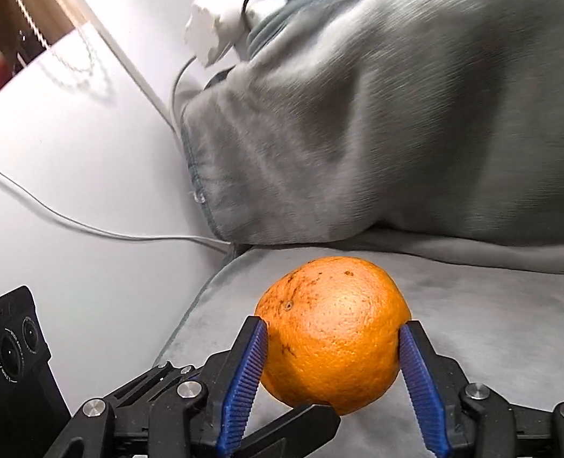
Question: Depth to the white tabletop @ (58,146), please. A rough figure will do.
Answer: 32 centimeters

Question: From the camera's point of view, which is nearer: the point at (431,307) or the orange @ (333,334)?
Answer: the orange @ (333,334)

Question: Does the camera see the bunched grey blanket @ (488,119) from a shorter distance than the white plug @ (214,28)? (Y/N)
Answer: Y

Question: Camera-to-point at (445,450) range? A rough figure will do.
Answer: 5 centimeters

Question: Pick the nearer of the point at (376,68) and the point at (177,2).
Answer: the point at (376,68)

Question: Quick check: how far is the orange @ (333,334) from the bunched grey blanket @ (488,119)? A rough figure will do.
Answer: 14 centimeters

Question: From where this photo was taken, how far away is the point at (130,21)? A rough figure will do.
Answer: 35 centimeters

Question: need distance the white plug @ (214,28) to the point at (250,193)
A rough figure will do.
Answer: 18 centimeters

